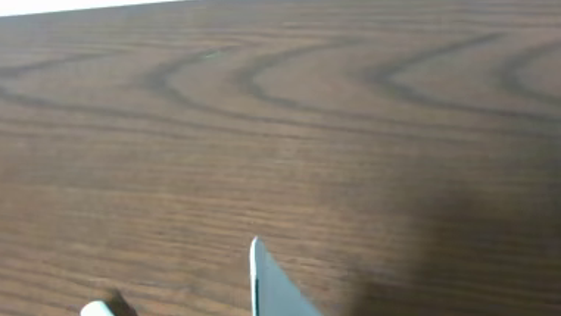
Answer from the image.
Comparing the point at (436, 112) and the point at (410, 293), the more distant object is the point at (436, 112).
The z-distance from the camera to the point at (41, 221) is 38.4 cm.
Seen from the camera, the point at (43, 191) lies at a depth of 40.0 cm.
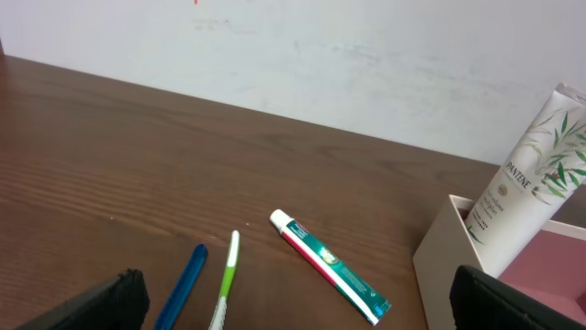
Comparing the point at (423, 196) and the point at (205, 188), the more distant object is the point at (423, 196).
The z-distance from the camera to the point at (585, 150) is 21.3 cm.
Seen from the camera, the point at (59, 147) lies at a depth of 39.5 cm.
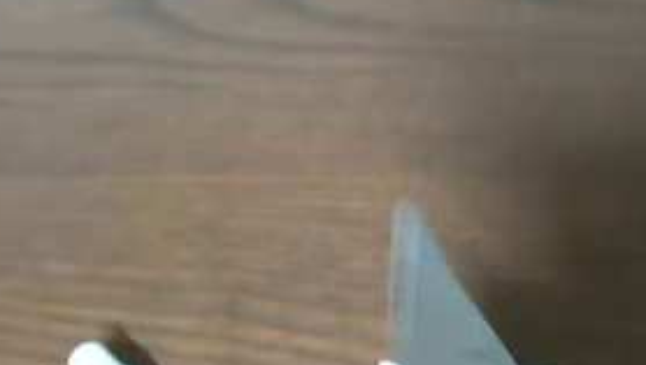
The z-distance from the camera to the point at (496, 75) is 34.6 cm.
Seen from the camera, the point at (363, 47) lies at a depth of 37.7 cm.
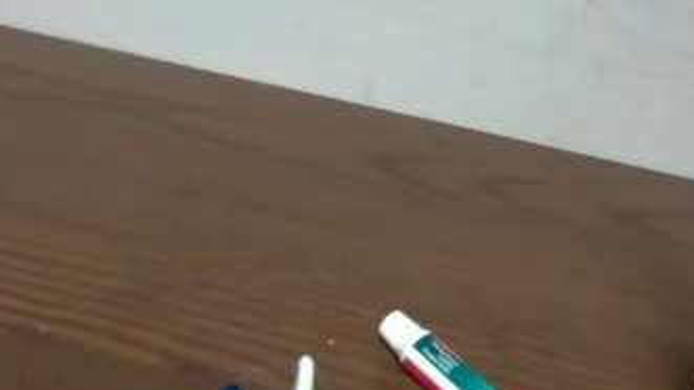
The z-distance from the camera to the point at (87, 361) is 32.0 cm.
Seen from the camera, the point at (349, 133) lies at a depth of 56.6 cm.
